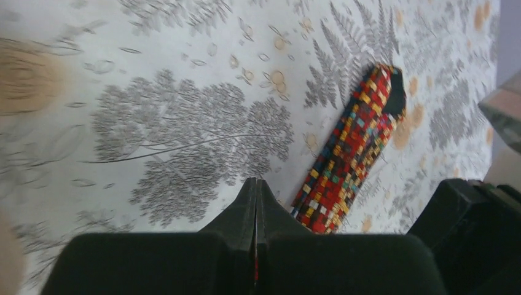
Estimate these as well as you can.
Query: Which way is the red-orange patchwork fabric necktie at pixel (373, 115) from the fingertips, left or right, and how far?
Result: right: 4.1 inches
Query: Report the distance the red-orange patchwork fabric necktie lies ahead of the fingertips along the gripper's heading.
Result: 3.8 inches
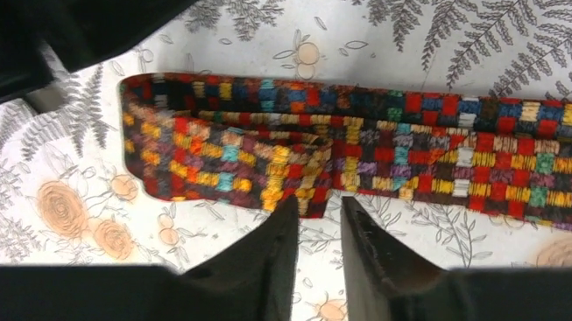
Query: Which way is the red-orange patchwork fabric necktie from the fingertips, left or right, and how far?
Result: left: 1.2 inches
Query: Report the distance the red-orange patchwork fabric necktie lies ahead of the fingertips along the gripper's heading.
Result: 0.7 inches
